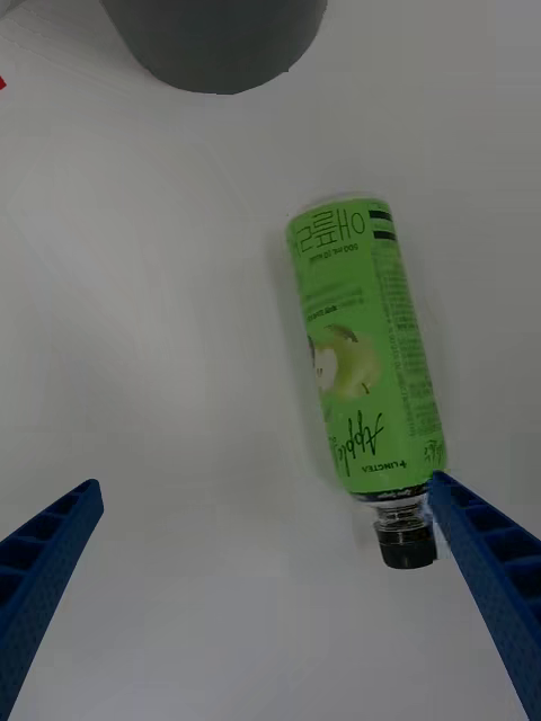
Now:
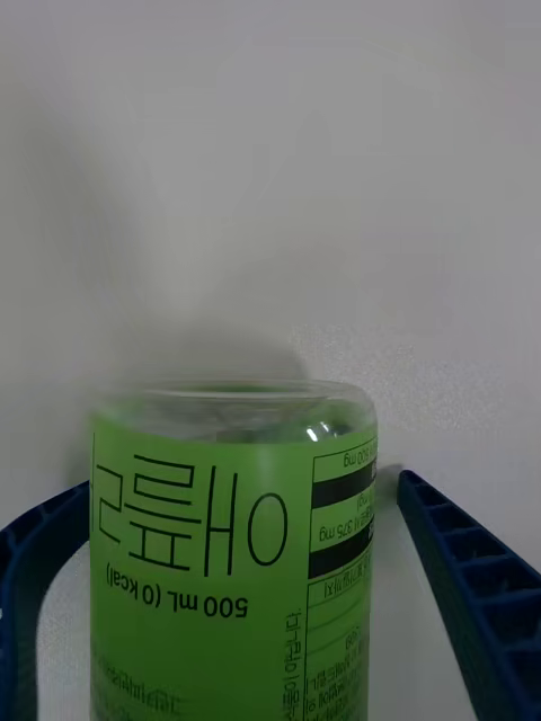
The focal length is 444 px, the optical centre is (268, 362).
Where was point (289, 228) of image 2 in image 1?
[339, 169]
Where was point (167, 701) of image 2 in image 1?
[339, 284]
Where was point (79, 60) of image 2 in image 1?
[240, 129]
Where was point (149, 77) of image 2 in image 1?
[268, 127]
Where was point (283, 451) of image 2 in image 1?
[357, 201]
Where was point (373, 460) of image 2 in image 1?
[391, 215]
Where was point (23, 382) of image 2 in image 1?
[243, 255]
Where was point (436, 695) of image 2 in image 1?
[463, 357]
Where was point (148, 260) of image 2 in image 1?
[284, 196]
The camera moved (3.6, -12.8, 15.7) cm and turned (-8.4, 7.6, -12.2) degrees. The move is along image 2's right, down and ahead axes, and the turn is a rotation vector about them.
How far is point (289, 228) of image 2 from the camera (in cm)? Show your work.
In image 1: (339, 169)
Lens distortion: small
Without the rotation = (339, 169) rotated by (8.4, -7.6, 12.2) degrees = (331, 106)
Disparity in y = 106 - 228 = -122 px
Pixels from centre = 106 - 362 = -256 px
Depth = (focal length * move down - pixels from centre * move ahead) / disparity = (444 * (-12.8) - (-256) * 15.7) / (-122) = (-5683.2 - (-4019.2)) / (-122) = -1664 / (-122) = 13.6 cm
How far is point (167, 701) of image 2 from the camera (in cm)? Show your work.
In image 1: (339, 284)
Lens distortion: small
Without the rotation = (339, 284) rotated by (8.4, -7.6, 12.2) degrees = (303, 228)
Disparity in y = 228 - 701 = -473 px
Pixels from centre = 228 - 362 = -134 px
Depth = (focal length * move down - pixels from centre * move ahead) / disparity = (444 * (-12.8) - (-134) * 15.7) / (-473) = (-5683.2 - (-2103.8)) / (-473) = -3579.4 / (-473) = 7.6 cm
